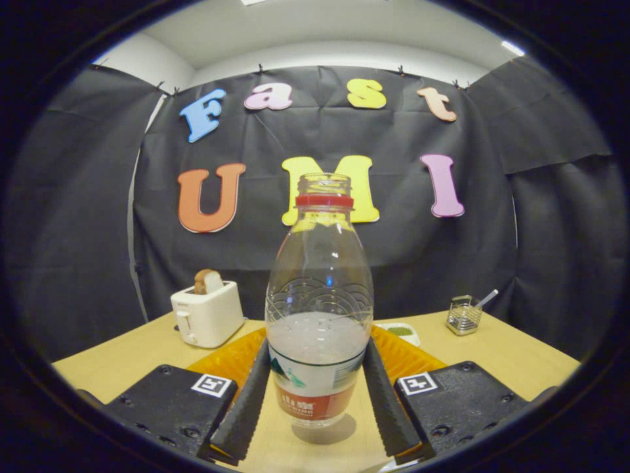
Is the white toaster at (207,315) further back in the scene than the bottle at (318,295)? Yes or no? Yes.
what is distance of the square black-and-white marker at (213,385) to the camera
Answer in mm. Approximately 59 mm.
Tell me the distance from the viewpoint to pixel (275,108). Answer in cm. Approximately 76.4 cm.
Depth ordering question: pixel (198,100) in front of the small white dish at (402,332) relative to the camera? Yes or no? No.
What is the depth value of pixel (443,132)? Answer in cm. Approximately 70.8 cm.
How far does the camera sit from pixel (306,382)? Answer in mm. Approximately 89 mm.
